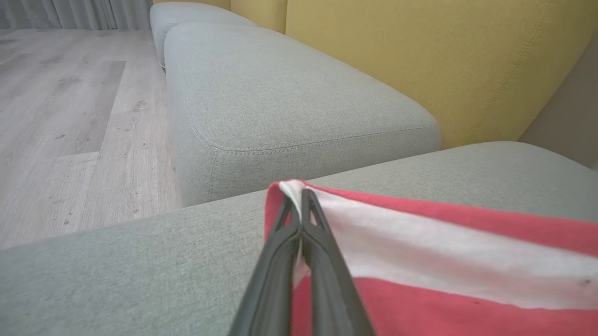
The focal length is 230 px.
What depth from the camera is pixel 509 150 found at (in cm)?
40.0

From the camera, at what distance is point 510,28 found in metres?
0.426

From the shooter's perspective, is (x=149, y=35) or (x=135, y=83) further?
(x=149, y=35)

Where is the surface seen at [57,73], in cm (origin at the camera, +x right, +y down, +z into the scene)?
(-144.4, -62.7, 127.2)

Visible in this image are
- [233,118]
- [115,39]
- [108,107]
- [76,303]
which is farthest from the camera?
[115,39]

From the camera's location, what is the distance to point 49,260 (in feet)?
0.469

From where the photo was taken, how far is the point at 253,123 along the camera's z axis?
36.4cm

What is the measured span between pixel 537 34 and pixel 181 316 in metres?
0.697

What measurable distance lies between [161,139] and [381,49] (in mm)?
871

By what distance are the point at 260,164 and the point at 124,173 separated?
654 millimetres

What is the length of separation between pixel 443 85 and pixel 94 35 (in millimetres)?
2957

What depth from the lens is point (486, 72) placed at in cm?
47.7

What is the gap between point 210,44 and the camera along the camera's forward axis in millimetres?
687

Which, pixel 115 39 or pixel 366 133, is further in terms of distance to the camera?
pixel 115 39

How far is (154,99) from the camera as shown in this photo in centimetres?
116.6

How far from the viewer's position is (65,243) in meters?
0.157

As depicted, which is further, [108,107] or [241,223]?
[108,107]

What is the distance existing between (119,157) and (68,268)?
824 mm

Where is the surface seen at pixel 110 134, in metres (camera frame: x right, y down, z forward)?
(-0.753, -0.174, 0.883)

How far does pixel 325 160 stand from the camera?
0.388m

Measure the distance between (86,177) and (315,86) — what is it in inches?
30.14

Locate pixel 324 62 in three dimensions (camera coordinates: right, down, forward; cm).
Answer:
(7.4, -35.1, 68.9)

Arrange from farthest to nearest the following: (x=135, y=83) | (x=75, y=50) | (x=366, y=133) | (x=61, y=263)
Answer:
(x=75, y=50) → (x=135, y=83) → (x=366, y=133) → (x=61, y=263)
